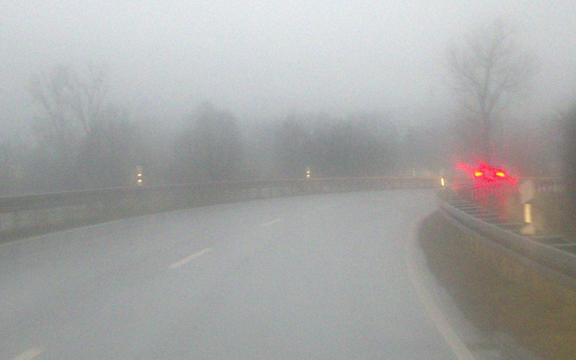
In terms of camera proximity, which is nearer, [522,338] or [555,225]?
[522,338]

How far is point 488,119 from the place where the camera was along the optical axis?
43.8 ft

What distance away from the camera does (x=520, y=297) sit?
15.2 metres

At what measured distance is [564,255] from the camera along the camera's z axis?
13444 millimetres

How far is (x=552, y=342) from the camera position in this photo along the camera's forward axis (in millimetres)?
10474

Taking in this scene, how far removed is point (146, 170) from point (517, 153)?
24000 millimetres

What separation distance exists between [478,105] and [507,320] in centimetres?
215

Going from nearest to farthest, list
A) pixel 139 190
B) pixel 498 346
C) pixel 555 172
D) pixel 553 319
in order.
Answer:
pixel 498 346
pixel 553 319
pixel 555 172
pixel 139 190

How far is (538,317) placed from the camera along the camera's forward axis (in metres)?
13.2

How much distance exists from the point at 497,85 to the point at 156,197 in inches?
941

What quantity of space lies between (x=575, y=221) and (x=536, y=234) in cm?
41

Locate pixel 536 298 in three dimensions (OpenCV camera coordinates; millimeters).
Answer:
(2766, 1313, 15038)

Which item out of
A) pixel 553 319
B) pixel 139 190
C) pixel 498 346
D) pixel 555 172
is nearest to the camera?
pixel 498 346

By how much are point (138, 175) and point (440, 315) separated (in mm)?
24028

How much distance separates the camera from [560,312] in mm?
12651

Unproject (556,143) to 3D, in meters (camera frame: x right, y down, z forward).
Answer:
(2.69, -0.36, 13.55)

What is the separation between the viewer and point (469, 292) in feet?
52.6

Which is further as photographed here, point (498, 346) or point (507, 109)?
point (507, 109)

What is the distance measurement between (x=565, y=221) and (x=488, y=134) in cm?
116

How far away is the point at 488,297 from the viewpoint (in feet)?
52.1

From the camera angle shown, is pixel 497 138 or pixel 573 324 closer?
pixel 573 324

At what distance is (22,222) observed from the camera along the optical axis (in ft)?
86.9

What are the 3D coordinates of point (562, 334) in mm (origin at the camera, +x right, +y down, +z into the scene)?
(2249, 1257, 11071)
